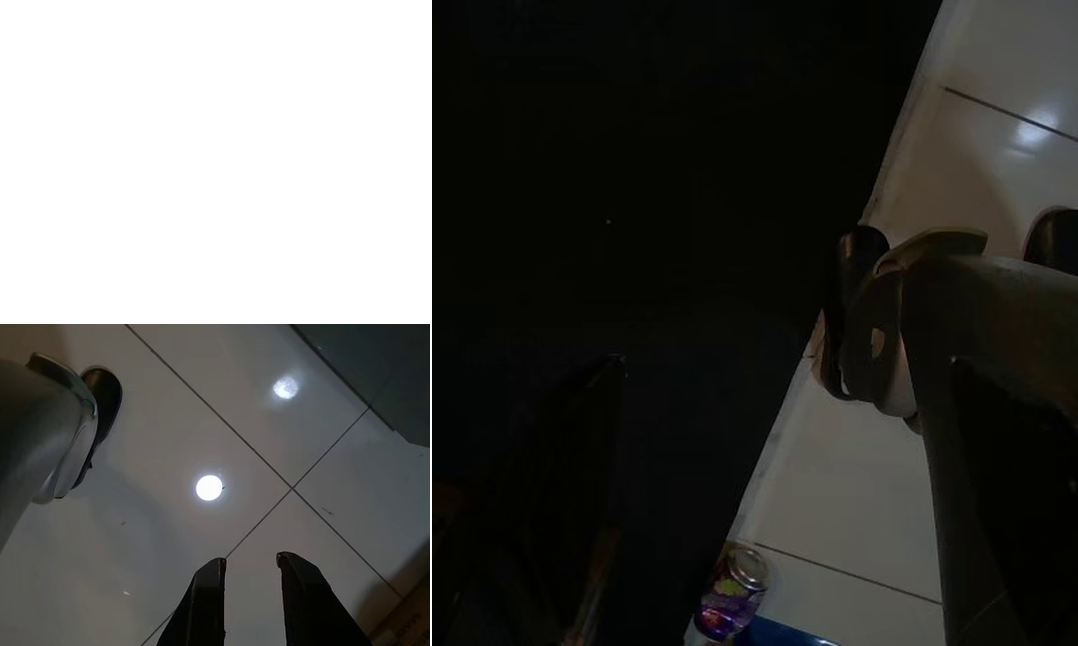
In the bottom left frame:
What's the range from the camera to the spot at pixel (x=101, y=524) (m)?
0.631 metres.

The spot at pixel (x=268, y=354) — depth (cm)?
60.4 centimetres.

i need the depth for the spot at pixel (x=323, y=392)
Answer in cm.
63.2 centimetres.

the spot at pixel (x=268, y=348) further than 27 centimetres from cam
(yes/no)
Yes.

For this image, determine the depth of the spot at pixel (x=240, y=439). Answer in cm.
63.3 centimetres.

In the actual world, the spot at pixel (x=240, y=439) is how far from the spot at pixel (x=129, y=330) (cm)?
23.4 centimetres.

